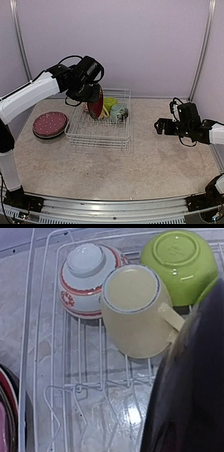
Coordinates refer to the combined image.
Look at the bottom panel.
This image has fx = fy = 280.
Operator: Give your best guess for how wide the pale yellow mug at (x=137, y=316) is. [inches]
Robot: 3.0 inches
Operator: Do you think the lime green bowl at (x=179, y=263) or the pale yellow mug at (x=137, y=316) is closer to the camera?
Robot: the pale yellow mug
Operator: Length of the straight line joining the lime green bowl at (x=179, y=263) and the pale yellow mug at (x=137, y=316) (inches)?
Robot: 4.3 inches
